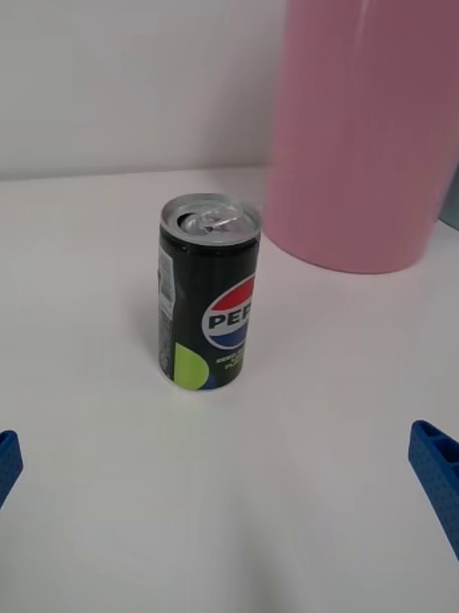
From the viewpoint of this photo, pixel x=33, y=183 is 51.4 cm away.
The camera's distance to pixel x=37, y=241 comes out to 42.9 cm.
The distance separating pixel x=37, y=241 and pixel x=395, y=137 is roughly 28.9 cm.
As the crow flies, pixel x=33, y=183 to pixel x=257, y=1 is 27.8 cm.
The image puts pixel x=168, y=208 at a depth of 27.1 cm.
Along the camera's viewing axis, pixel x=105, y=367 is 32.0 cm out.
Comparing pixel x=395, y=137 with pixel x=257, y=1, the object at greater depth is pixel x=257, y=1.
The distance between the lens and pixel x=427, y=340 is 36.5 cm.
